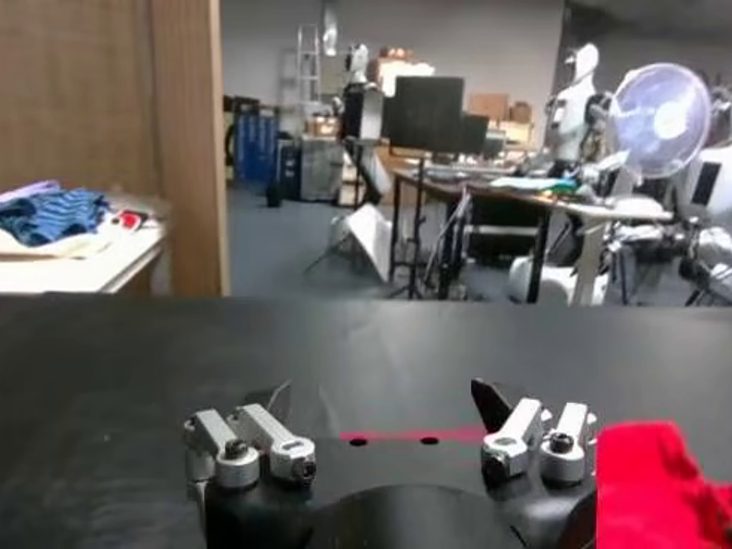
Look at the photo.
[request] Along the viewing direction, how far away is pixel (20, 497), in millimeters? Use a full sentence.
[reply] From where the picture was taken, pixel (20, 497) is about 286 mm away.
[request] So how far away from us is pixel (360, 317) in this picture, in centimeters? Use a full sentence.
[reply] In this image, the depth of pixel (360, 317) is roughly 59.0 cm.
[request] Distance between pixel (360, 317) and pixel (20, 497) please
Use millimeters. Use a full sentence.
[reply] The distance of pixel (360, 317) from pixel (20, 497) is about 372 mm.
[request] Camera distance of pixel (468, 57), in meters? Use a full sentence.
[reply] Pixel (468, 57) lies at roughly 6.477 m from the camera.
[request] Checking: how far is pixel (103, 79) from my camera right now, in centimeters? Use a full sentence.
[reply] The depth of pixel (103, 79) is 124.8 cm.
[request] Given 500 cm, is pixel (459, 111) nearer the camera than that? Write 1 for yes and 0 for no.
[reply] 1
